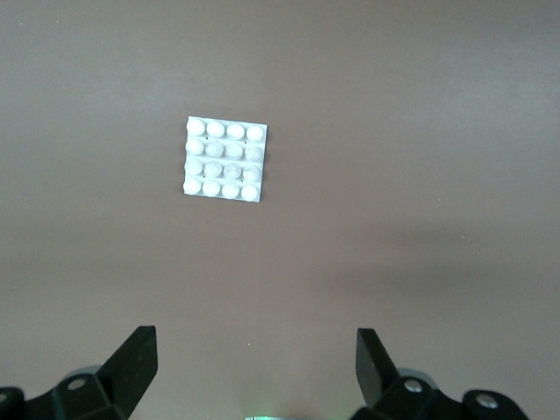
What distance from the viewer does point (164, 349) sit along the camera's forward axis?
638mm

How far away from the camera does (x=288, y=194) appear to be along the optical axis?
1.892 feet

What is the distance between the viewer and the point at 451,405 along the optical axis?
0.107 metres

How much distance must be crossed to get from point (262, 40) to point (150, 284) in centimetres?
45.9

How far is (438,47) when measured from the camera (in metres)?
0.526

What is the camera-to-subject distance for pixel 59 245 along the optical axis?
605mm

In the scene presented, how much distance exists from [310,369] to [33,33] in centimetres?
73.9

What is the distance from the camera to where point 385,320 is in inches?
24.14

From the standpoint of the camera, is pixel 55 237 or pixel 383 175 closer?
pixel 383 175

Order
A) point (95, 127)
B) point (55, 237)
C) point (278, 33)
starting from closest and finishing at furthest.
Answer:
point (278, 33) → point (95, 127) → point (55, 237)

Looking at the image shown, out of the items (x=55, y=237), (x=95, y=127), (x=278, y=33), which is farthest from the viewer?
(x=55, y=237)

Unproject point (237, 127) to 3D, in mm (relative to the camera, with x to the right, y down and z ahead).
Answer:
(-68, -132, 545)

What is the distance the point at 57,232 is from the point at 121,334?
8.62 inches

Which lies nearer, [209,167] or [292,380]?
[209,167]

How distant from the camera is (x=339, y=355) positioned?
62.9 centimetres

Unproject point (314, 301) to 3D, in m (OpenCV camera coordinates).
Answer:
(0.062, 0.164, 0.610)

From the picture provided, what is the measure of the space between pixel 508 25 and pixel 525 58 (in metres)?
0.058

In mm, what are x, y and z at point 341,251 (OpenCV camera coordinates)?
(106, 72, 592)

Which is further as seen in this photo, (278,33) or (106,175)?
(106,175)

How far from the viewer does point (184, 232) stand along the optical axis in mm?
595

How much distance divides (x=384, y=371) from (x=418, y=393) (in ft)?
0.049

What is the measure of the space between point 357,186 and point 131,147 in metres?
0.383

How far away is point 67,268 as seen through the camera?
61.3cm
